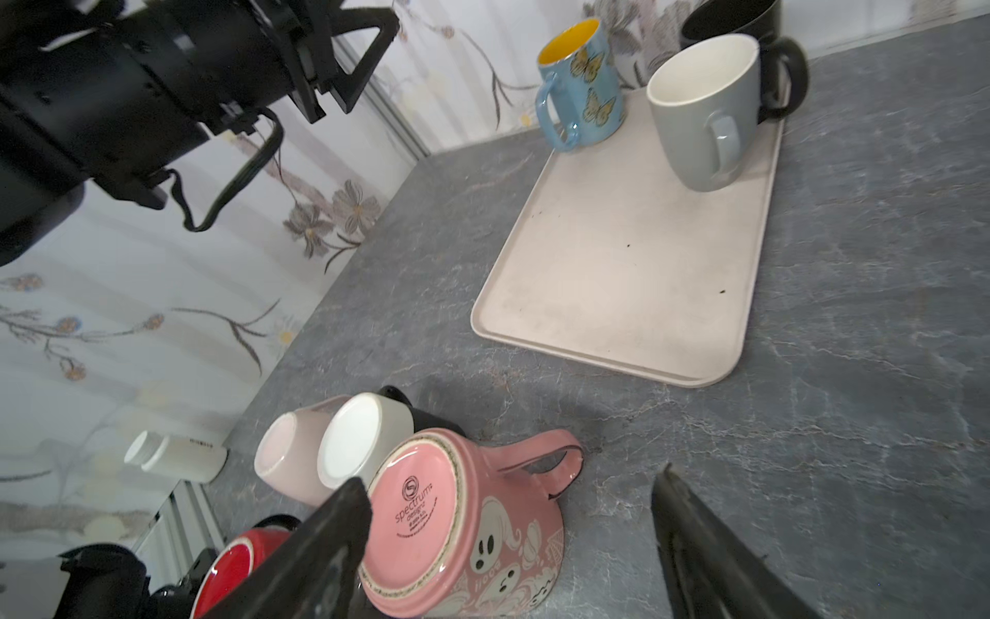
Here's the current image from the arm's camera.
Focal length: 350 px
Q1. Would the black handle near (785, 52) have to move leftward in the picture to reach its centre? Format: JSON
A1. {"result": "yes"}

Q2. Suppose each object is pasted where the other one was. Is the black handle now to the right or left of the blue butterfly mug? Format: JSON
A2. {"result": "left"}

